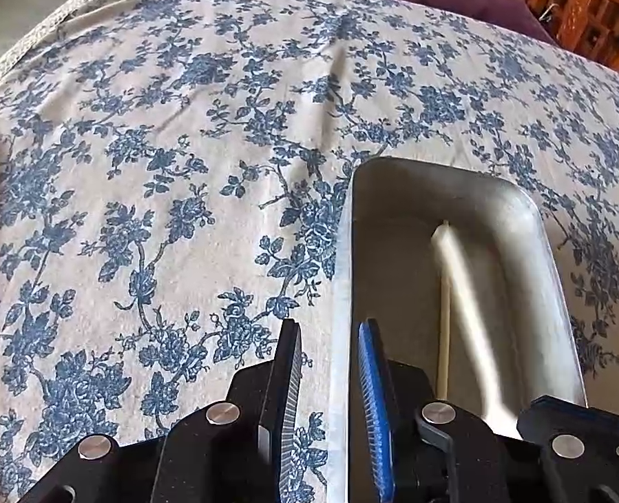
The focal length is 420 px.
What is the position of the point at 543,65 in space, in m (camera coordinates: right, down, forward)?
(0.341, -0.269, 0.508)

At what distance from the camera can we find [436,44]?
471mm

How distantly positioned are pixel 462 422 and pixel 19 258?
27.0 centimetres

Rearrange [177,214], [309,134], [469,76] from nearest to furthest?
[177,214], [309,134], [469,76]

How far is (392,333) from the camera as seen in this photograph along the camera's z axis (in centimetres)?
23.9

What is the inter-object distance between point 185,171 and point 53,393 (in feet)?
0.578

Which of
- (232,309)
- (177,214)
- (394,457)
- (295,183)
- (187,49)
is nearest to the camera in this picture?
(394,457)

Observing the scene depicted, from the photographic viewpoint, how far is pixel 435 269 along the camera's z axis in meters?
0.267

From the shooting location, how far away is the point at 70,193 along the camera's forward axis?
0.266 m

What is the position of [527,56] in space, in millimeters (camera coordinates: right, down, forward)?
(319, -284, 514)

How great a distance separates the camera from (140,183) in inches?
11.02

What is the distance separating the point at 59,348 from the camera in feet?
0.671

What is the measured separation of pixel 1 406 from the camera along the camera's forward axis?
0.581ft

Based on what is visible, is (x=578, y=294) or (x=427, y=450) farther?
(x=578, y=294)

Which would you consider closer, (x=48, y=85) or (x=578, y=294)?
(x=578, y=294)

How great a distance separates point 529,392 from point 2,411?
301 mm

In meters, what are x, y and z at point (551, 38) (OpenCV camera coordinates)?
(0.634, -0.557, 0.880)

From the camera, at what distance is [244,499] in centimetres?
6.9

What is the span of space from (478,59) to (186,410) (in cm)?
50.3

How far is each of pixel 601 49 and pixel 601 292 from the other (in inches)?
31.23

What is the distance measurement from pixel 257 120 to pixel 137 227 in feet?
0.451

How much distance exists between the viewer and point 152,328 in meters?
0.222

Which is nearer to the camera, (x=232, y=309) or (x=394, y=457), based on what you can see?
(x=394, y=457)
